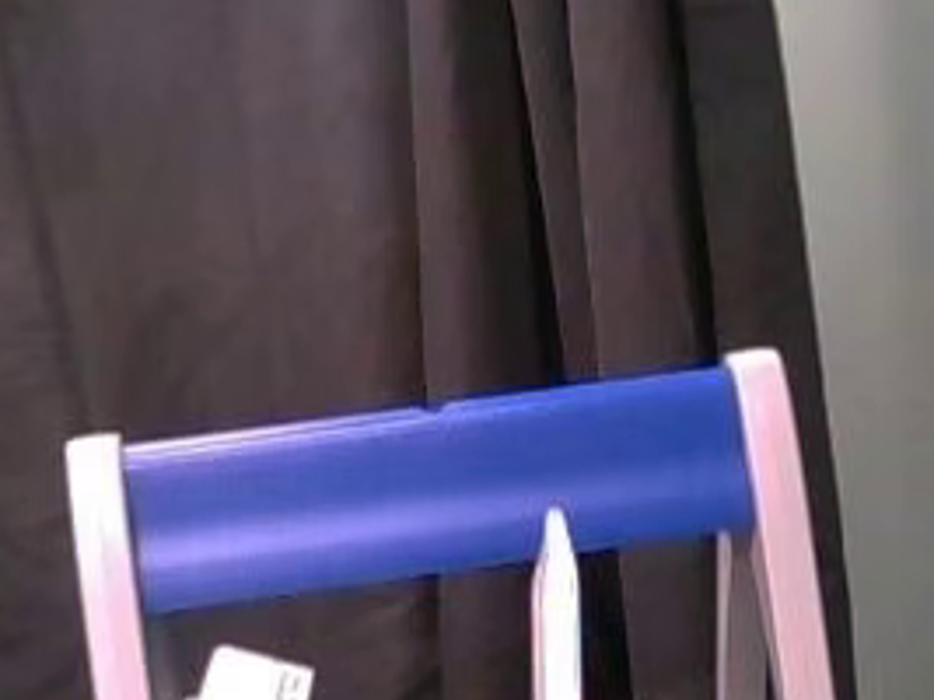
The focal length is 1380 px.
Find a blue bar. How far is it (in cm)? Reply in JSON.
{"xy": [400, 495], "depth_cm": 56.9}
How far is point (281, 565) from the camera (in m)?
0.56
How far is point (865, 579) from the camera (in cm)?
142.0
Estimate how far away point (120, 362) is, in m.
1.26
